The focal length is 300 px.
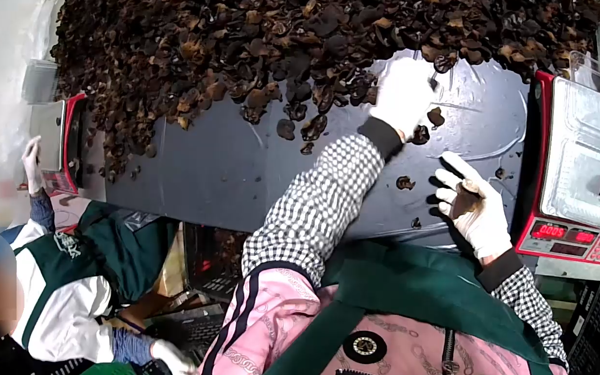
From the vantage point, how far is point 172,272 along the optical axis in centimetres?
98.7

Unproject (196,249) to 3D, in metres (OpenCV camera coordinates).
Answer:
(-0.378, 0.211, 1.011)

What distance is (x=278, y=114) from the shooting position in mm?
558

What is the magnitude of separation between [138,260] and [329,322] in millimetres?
800

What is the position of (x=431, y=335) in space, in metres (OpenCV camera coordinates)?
(0.105, 0.121, 0.206)

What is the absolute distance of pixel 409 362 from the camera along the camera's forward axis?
0.18m

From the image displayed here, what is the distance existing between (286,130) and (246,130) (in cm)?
9.5

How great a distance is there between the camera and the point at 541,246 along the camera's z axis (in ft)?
1.24

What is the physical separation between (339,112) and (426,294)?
37.3 centimetres

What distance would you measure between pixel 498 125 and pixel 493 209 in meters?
0.17

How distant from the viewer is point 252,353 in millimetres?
185

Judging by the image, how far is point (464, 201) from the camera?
1.341 ft

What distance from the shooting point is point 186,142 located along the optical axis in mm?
633

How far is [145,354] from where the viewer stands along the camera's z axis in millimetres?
659

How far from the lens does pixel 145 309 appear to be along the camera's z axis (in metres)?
1.19

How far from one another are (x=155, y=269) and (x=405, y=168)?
0.82 metres

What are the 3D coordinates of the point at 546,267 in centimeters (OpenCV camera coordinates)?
(47.0, 14.4, 41.3)
